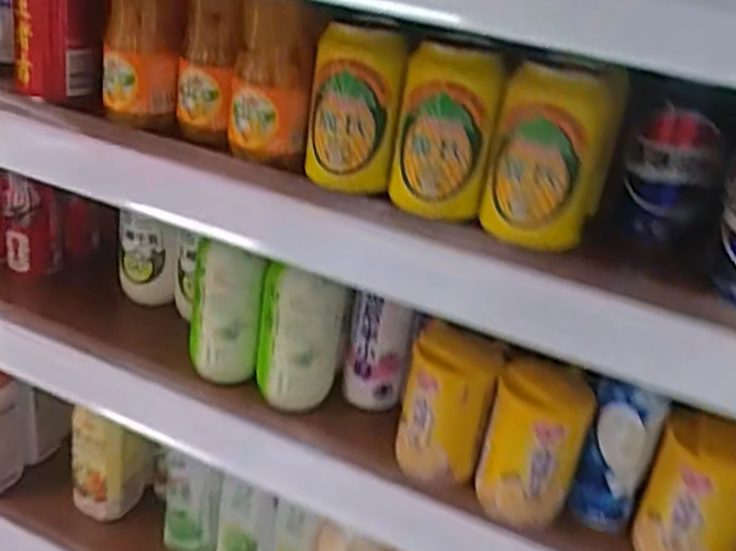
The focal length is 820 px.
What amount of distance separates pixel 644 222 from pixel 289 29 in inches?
10.20

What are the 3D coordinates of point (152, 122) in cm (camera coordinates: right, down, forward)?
(-16.2, -11.5, 60.8)

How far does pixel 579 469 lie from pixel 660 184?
0.21 m

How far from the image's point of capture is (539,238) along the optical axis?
489mm

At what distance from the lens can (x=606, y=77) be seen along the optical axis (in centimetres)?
48.3

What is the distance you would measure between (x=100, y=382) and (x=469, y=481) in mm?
316

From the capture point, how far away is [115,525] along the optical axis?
0.86 metres

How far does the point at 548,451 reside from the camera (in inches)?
21.93

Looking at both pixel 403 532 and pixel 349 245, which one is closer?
pixel 349 245

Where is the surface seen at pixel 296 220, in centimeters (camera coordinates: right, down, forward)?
(-4.7, -3.6, 53.0)

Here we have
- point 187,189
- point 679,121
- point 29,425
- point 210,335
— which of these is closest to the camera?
point 679,121

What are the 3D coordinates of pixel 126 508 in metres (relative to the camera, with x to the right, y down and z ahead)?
(-0.254, 0.246, 0.864)

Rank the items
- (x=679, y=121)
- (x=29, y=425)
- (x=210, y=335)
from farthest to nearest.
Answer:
(x=29, y=425) > (x=210, y=335) > (x=679, y=121)

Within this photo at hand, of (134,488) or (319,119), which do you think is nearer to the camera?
(319,119)

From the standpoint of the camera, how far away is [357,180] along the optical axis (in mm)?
542

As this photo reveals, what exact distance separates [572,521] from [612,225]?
21.9 cm

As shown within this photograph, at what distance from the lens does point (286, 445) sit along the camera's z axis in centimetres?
64.1

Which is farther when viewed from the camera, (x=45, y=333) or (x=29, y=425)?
(x=29, y=425)

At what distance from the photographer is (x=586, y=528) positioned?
1.980 feet

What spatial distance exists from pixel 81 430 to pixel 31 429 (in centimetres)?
8.4

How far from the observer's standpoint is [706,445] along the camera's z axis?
533 mm

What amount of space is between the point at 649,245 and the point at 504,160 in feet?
0.39

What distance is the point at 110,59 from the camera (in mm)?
575
